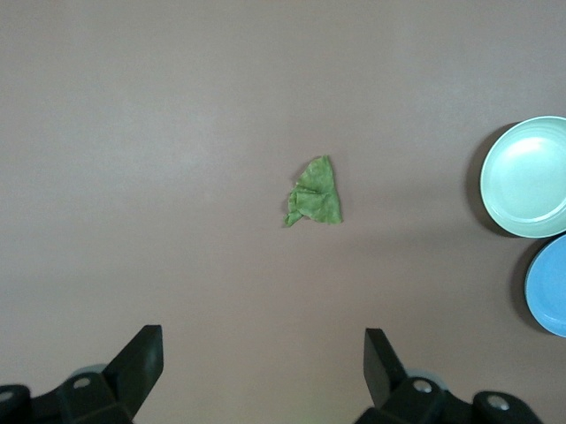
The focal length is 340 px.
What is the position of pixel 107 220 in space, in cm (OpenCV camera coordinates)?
(-30.7, 0.8, 58.6)

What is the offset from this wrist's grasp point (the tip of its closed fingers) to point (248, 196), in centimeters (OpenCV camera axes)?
(-5.3, -9.5, 41.5)

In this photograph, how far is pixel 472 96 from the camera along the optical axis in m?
0.555

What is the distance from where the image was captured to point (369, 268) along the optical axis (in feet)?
1.948

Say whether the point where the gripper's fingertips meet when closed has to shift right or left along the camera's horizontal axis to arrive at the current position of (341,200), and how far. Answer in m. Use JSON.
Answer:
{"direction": "right", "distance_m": 0.105}

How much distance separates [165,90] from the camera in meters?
0.557

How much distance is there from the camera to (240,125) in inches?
22.20

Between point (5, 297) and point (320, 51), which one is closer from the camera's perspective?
point (320, 51)

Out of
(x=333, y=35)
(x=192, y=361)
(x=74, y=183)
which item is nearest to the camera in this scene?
(x=333, y=35)

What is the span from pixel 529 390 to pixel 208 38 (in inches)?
32.78

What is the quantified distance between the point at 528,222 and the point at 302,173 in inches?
15.17

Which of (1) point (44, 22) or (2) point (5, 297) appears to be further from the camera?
(2) point (5, 297)

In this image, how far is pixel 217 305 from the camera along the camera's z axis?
605 mm

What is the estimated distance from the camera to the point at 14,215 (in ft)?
1.924

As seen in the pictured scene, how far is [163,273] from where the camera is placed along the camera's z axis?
1.961ft

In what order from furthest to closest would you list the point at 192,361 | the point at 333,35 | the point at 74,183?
the point at 192,361
the point at 74,183
the point at 333,35

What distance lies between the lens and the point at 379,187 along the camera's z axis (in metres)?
0.576

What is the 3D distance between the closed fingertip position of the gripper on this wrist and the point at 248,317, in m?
0.461

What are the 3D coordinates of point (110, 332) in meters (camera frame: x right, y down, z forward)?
(-0.314, 0.210, 0.612)

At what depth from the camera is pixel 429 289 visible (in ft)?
1.961

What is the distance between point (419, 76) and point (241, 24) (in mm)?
297

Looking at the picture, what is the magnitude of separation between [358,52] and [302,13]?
0.107 meters

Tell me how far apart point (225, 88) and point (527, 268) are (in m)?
0.600

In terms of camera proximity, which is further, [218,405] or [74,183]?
[218,405]

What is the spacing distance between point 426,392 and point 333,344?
54.2 cm

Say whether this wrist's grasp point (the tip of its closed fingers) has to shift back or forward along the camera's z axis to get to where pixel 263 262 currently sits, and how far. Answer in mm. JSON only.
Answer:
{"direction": "forward", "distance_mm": 430}

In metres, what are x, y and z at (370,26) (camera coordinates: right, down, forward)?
(0.135, -0.301, 0.541)
